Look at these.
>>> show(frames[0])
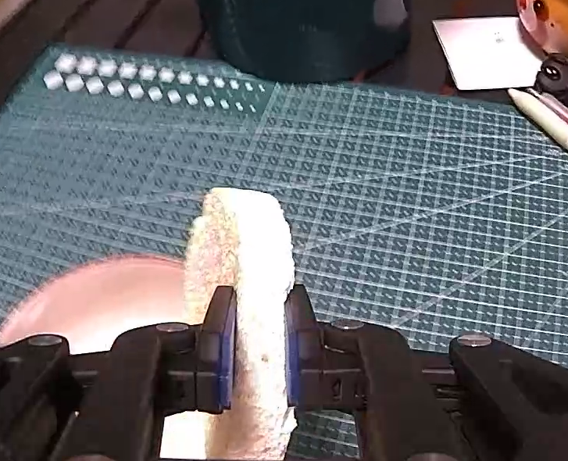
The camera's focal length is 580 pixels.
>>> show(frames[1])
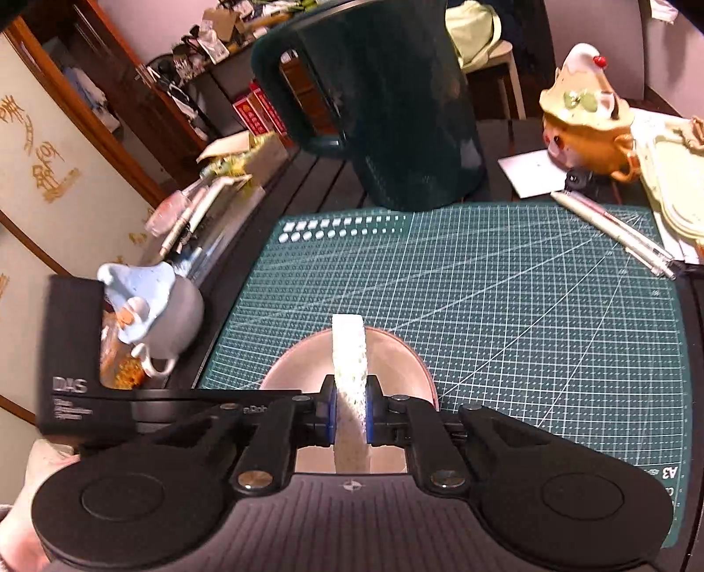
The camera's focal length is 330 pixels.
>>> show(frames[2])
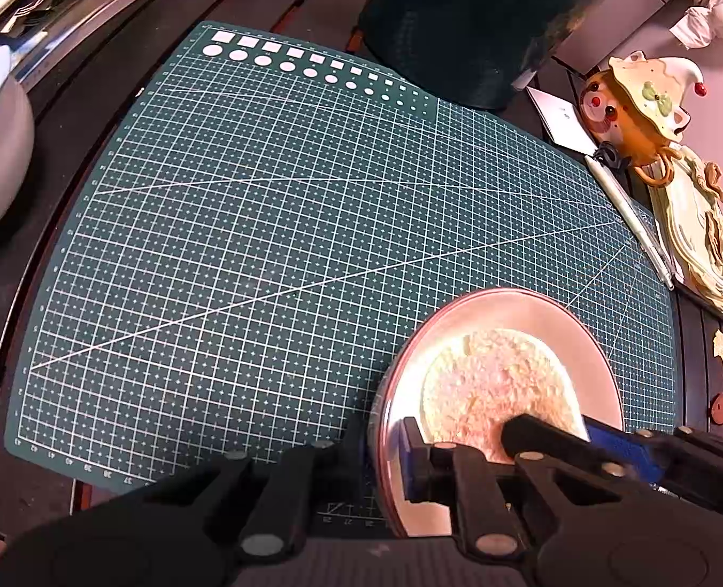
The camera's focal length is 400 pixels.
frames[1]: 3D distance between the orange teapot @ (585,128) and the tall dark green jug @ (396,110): 7.3 in.
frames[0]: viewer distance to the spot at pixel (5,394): 2.7 in.
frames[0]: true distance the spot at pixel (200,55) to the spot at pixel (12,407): 14.2 in.
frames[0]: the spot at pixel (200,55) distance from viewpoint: 15.6 in.
